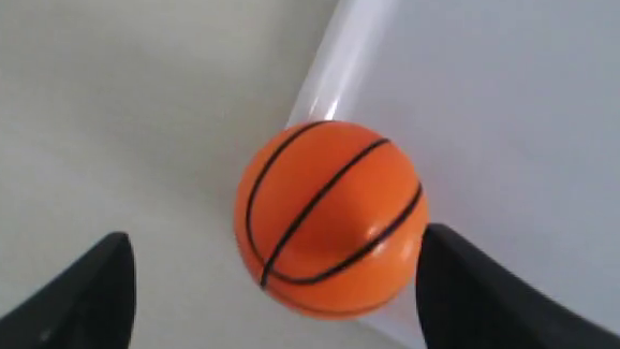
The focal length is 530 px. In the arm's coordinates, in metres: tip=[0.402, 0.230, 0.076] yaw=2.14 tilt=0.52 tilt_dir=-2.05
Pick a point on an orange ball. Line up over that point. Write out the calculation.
Orange ball: pixel (330, 218)
Spot straight below the gripper: (302, 260)
Error right in the picture ≈ 0.008 m
Error up in the picture ≈ 0.011 m
Picture right, in the arm's axes = (cos(yaw), sin(yaw)) = (cos(2.14), sin(2.14)) = (-0.539, 0.842)
Picture up, in the arm's axes = (-sin(yaw), cos(yaw)) = (-0.842, -0.539)
Move = error right × picture right + error up × picture up = 0.008 × (-0.539, 0.842) + 0.011 × (-0.842, -0.539) = (-0.014, 0.001) m
New position = tip + move = (0.402, 0.230) + (-0.014, 0.001) = (0.388, 0.231) m
Distance to move = √((-0.014)² + 0.001²) = 0.014 m
Lined up before the move (within 0.02 m)? 0.014 < 0.02, so yes
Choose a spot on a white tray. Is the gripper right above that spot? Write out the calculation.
White tray: pixel (534, 105)
Spot straight below the gripper: (302, 260)
Error right in the picture ≈ 0.070 m
Error up in the picture ≈ 0.048 m
Picture right, in the arm's axes = (cos(yaw), sin(yaw)) = (cos(2.14), sin(2.14)) = (-0.539, 0.842)
Picture up, in the arm's axes = (-sin(yaw), cos(yaw)) = (-0.842, -0.539)
Move = error right × picture right + error up × picture up = 0.070 × (-0.539, 0.842) + 0.048 × (-0.842, -0.539) = (-0.078, 0.033) m
New position = tip + move = (0.402, 0.230) + (-0.078, 0.033) = (0.324, 0.263) m
Distance to move = √((-0.078)² + 0.033²) = 0.085 m
Lined up (within 0.02 m)? 0.085 ≥ 0.02, so no
